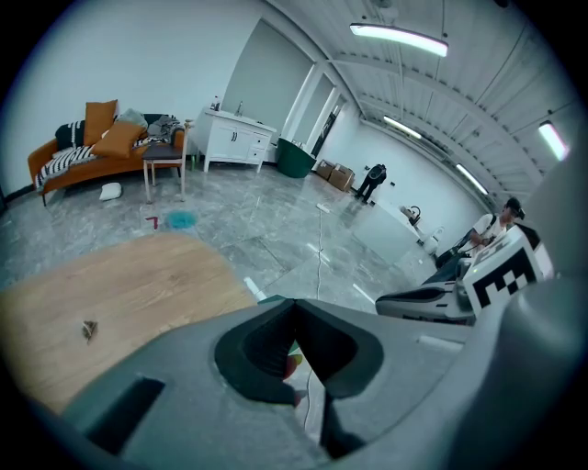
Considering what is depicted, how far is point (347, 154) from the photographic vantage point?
4819mm

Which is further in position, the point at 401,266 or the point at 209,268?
the point at 401,266

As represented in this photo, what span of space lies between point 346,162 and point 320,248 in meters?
4.913

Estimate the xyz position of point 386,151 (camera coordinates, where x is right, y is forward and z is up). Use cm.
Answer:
(326.1, 399.9, 278.0)

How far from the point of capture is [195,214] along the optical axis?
39.81 inches

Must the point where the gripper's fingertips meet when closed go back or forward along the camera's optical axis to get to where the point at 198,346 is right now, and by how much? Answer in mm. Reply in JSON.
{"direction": "back", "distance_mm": 54}

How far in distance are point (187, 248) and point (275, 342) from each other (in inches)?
15.34

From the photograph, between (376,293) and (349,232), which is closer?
(376,293)

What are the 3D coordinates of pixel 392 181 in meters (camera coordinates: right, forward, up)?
(3.494, 4.171, 1.742)

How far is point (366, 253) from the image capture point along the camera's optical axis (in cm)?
166.9

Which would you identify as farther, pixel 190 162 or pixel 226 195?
pixel 190 162

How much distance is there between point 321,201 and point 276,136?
1777 mm

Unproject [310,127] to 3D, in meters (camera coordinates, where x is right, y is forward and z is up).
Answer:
(0.448, 3.158, 2.727)

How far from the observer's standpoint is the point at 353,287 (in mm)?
1113

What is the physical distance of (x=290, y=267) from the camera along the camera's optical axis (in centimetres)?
102.4

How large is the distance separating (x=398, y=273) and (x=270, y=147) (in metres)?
3.209

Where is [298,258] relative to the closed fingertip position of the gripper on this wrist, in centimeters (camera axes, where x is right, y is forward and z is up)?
(2.6, 101.9, -17.8)

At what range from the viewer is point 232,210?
1.252 meters

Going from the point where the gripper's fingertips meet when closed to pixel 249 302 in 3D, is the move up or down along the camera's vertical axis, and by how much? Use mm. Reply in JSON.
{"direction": "down", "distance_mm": 121}

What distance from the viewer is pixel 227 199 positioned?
134.2 centimetres

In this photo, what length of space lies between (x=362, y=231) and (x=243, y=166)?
2230 millimetres

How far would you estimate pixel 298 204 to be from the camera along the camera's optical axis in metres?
1.932

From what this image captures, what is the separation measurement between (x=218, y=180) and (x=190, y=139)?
0.821 metres

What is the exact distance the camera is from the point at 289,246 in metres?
1.198

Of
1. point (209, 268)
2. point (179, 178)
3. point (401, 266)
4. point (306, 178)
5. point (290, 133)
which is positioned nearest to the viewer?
point (209, 268)

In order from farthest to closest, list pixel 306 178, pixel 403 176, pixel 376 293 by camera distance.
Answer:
1. pixel 403 176
2. pixel 306 178
3. pixel 376 293

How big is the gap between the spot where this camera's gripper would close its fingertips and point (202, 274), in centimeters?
31.3
